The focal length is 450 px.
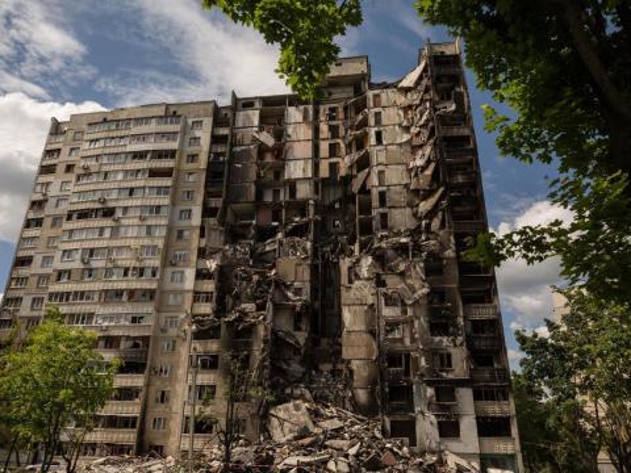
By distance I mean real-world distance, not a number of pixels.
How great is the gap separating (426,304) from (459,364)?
5.84 m

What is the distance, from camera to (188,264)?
166 feet

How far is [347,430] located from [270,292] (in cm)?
1606

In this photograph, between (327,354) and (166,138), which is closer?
(327,354)

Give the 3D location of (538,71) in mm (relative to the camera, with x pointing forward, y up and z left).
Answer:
(7272, 2656, -3584)

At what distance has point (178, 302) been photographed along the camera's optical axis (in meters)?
48.9

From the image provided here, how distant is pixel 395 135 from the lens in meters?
50.2

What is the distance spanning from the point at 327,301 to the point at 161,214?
73.7 feet

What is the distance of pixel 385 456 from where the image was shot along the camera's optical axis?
3153cm

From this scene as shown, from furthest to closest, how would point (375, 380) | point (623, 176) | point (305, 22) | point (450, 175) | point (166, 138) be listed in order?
point (166, 138) > point (450, 175) > point (375, 380) > point (305, 22) > point (623, 176)

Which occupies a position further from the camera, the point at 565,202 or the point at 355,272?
the point at 355,272

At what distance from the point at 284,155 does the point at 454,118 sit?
19.8 meters

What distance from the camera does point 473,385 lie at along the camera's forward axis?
126 ft

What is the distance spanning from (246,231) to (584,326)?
3413cm

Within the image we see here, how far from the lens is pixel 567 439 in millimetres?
35228

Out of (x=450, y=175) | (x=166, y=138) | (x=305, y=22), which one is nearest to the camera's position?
(x=305, y=22)

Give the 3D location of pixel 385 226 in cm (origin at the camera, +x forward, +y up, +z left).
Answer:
(4669, 102, -731)

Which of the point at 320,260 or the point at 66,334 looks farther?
the point at 320,260

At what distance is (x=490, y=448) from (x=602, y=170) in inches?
1393

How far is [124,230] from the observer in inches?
2058

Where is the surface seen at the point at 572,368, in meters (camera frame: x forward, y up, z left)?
(34.51, -10.08, -19.59)

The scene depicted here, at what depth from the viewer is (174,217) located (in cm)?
5308

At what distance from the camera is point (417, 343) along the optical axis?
39.9 meters
